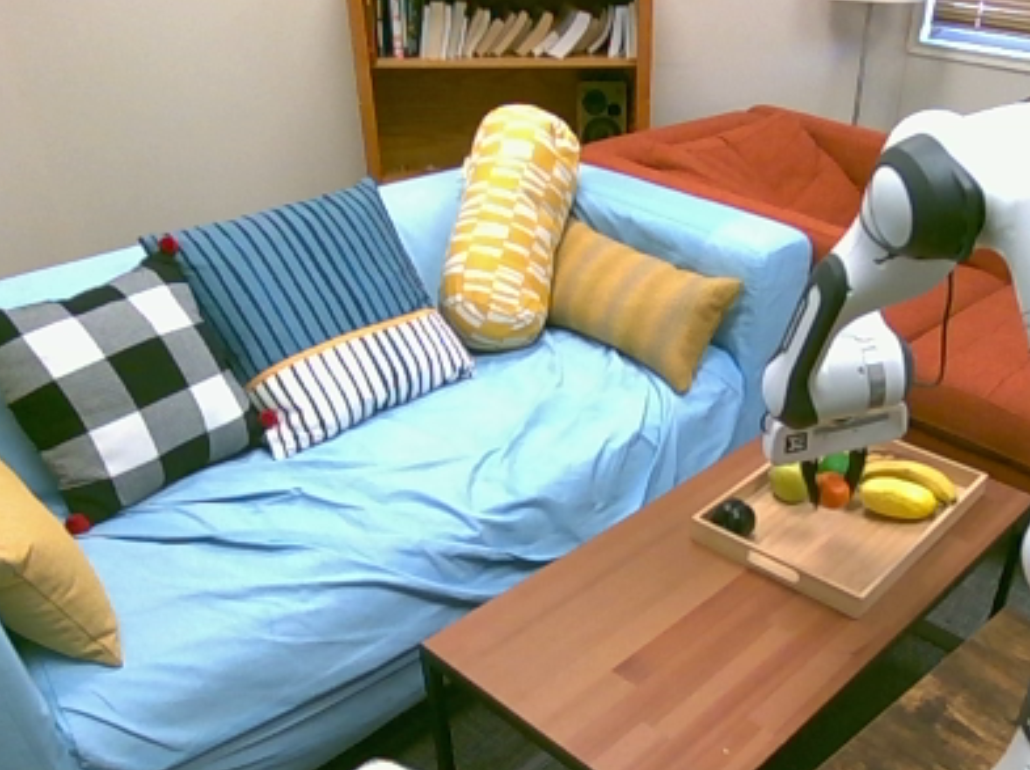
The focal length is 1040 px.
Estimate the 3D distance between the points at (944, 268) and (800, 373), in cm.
20.4
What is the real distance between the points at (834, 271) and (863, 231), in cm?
4.8
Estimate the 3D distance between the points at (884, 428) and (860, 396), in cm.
21.3
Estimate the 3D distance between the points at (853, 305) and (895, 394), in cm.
18.9
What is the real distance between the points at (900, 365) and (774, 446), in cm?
22.8
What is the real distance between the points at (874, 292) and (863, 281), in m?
0.015
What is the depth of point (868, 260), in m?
1.050
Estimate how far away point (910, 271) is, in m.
1.034
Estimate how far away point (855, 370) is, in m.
1.210
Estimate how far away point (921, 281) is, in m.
1.047
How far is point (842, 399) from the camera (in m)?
1.212
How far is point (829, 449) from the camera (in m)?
1.416
